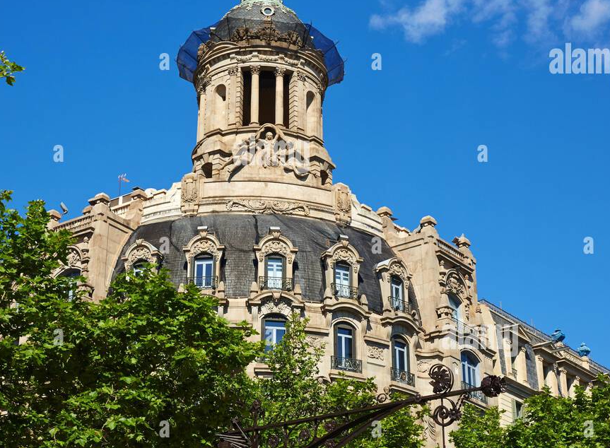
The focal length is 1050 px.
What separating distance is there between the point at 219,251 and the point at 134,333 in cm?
2406

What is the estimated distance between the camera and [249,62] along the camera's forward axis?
66225 millimetres

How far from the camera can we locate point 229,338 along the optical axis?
113ft

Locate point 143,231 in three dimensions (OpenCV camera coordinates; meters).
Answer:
(-9.29, 0.43, 59.82)

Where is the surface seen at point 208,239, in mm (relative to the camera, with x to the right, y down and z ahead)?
(-5220, 818, 56300)

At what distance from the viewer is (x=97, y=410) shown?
2894 centimetres

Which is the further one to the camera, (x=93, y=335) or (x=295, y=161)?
(x=295, y=161)

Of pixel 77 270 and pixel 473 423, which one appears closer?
pixel 473 423

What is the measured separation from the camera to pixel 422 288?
61453 mm

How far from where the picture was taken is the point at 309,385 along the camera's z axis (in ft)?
146

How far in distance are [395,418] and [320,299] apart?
11167 millimetres

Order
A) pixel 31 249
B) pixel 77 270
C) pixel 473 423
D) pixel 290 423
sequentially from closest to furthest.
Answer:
pixel 290 423 < pixel 31 249 < pixel 473 423 < pixel 77 270

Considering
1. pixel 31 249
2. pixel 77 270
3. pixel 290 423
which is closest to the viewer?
pixel 290 423

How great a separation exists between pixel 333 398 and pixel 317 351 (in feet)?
10.4

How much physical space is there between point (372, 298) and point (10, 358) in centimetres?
3421

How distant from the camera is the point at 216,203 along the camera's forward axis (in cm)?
5930

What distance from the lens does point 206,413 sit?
31.5 meters

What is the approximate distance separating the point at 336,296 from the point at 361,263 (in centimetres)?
355

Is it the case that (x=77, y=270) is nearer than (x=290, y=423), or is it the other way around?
(x=290, y=423)

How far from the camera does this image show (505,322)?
73.0 meters

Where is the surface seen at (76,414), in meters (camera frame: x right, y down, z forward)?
(-6.33, 5.28, 29.03)

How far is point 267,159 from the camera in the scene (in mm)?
62301

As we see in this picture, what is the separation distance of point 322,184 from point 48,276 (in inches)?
1400
